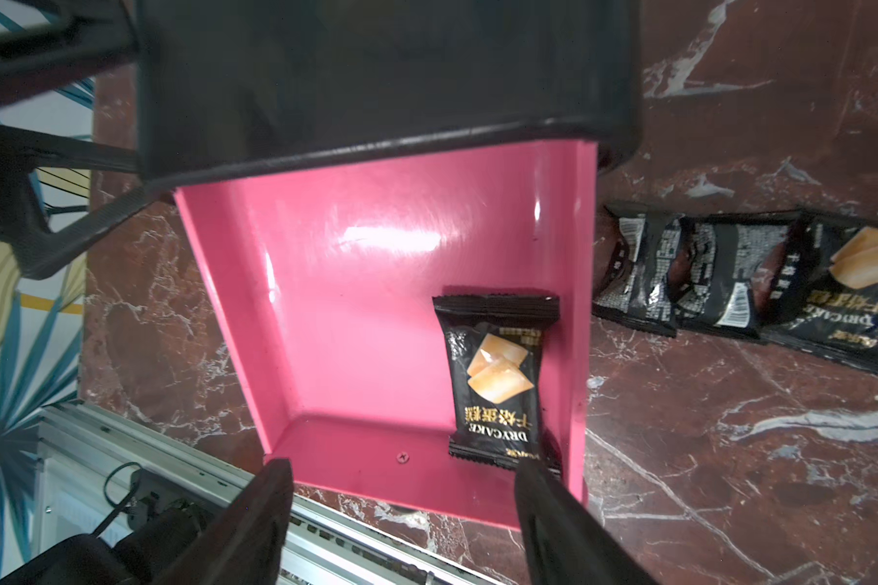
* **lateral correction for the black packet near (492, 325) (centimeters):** right 4
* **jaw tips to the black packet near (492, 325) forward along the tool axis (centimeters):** 6
